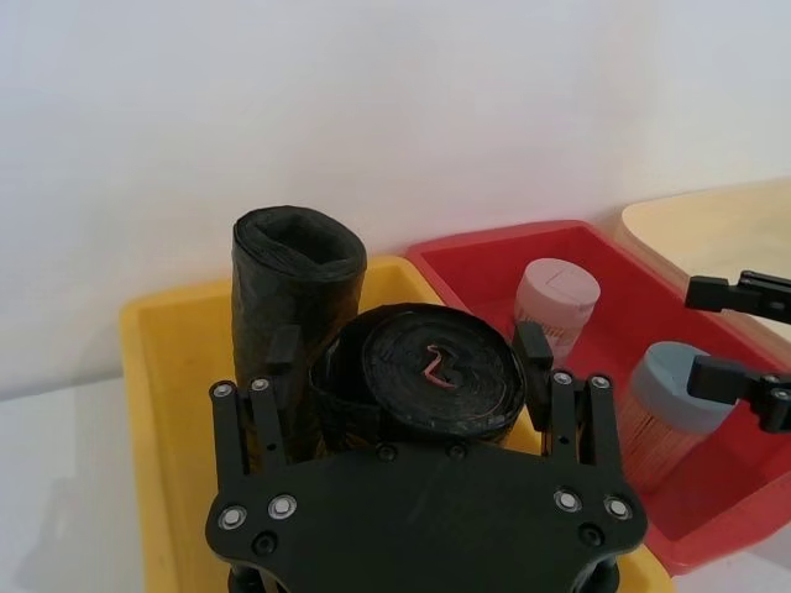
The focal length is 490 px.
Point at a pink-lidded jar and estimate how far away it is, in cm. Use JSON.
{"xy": [559, 293], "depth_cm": 32.8}
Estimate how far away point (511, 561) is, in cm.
10.0
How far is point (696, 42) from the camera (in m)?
0.383
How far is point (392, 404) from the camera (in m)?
0.138
